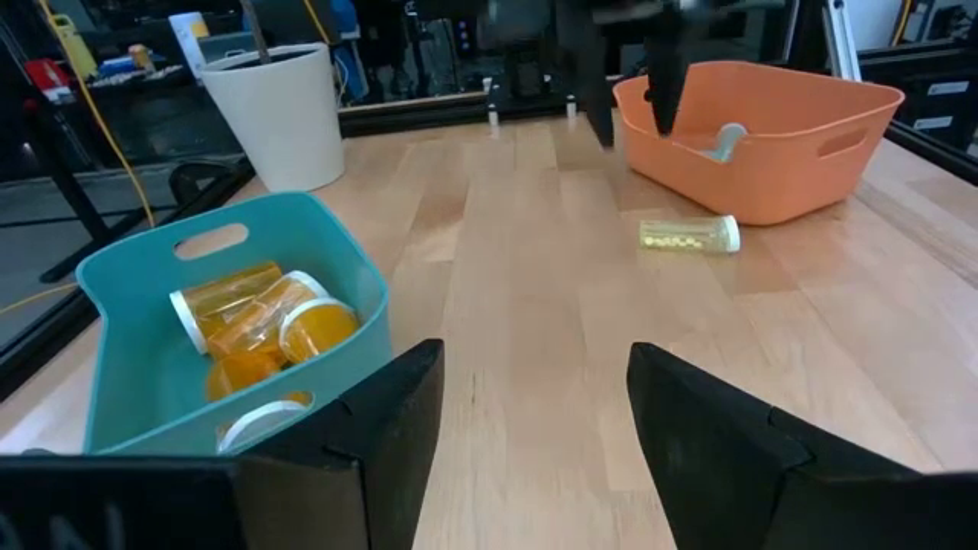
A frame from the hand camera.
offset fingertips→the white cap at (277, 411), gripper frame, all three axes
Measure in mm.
Left 101 mm, down 67 mm, forward 78 mm

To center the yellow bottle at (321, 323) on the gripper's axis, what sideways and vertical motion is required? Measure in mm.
Left 112 mm, down 68 mm

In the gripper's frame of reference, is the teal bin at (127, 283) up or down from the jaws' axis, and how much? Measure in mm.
Down 56 mm

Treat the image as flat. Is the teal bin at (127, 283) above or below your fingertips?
Above

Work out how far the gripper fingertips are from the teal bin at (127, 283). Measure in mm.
Around 330 mm

